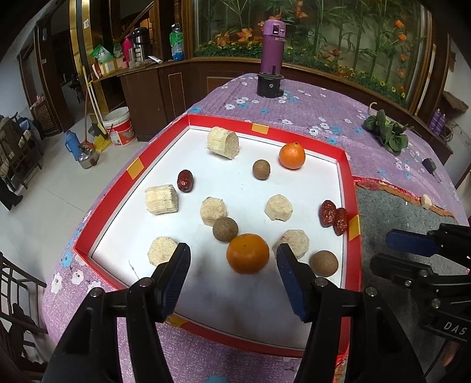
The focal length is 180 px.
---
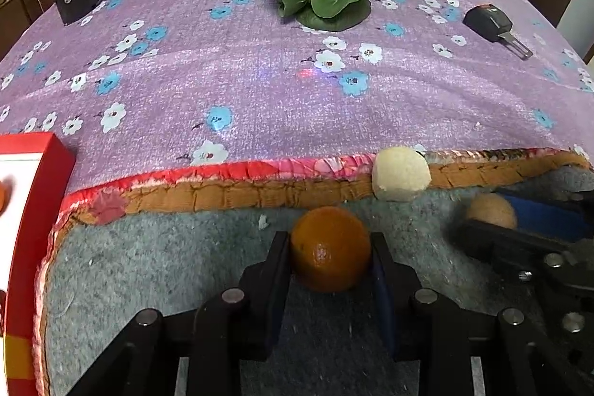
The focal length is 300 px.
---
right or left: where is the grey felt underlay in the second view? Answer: left
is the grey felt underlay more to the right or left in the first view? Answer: right
